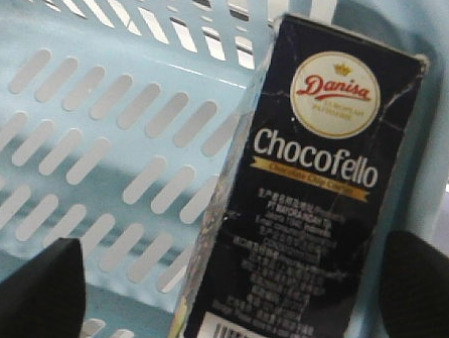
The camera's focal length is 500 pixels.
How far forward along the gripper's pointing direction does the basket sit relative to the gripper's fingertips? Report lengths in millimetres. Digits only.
201
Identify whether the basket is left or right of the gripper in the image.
left
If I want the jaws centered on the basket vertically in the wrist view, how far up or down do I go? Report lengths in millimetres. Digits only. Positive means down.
-15
